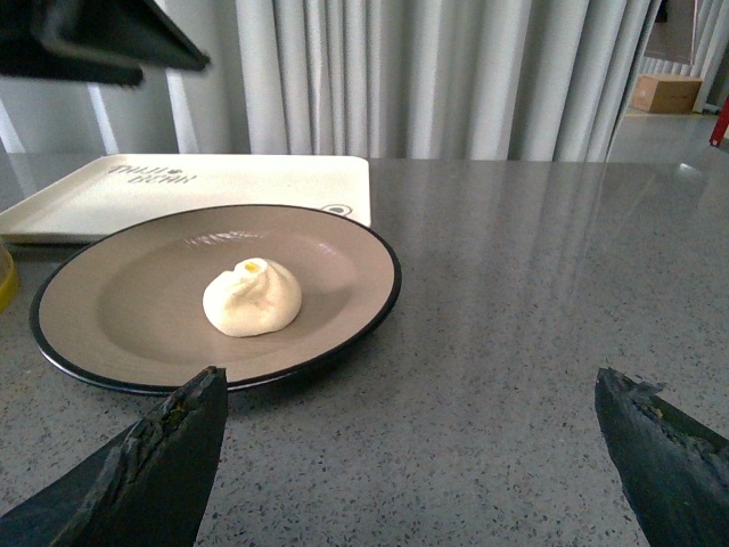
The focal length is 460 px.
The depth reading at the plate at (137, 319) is 29.3 centimeters.
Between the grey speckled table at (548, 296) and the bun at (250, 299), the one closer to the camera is the bun.
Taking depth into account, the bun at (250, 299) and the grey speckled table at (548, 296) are 23.9 centimeters apart.
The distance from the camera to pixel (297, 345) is 24.4 centimeters.
